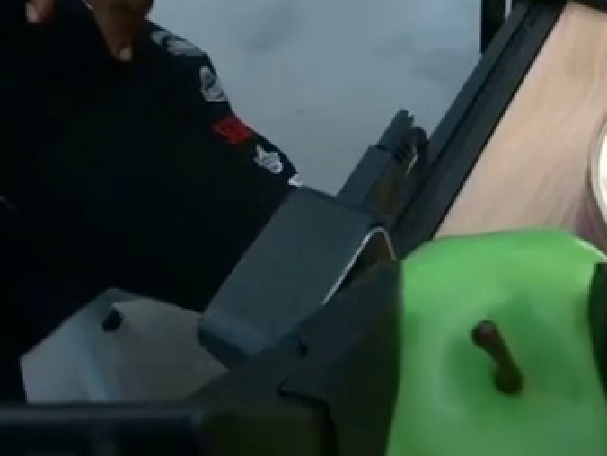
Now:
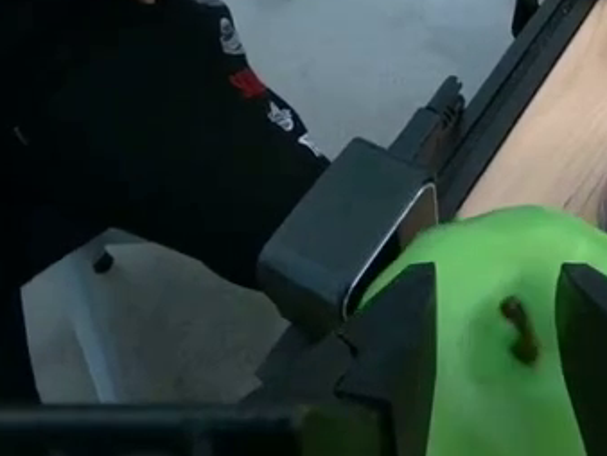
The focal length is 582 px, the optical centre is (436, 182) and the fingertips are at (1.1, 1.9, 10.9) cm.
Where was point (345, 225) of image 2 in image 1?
[288, 280]
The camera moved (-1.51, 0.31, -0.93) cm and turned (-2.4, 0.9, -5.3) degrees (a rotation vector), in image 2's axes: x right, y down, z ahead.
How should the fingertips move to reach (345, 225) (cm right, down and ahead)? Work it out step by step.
In image 1: (288, 280)
Lens distortion: small
Corrected for the turn = (288, 280) rotated by (2.4, -0.9, 5.3) degrees = (272, 241)
Parallax in x = 272 − 345 = -73 px
Pixels from centre = 272 − 436 = -164 px
Depth = (focal length × move right − pixels from centre × move ahead) / parallax = (582 × (-1.51) − (-164) × (-0.93)) / (-73) = (-878.82 − 152.52) / (-73) = -1031.34 / (-73) = 14.1 cm
Right of the camera = (x − centre x) × depth / focal length = (345 − 436) × 14.1 / 582 = -2.2 cm
Down from the camera = (y − centre y) × depth / focal length = (225 − 182) × 14.1 / 582 = 1.0 cm
Offset = (right, down, depth) − fingertips = (-2.2, 1.0, 14.1) − (1.1, 1.9, 10.9) = (-3.3, -0.9, 3.2) cm
Between the fingers? no
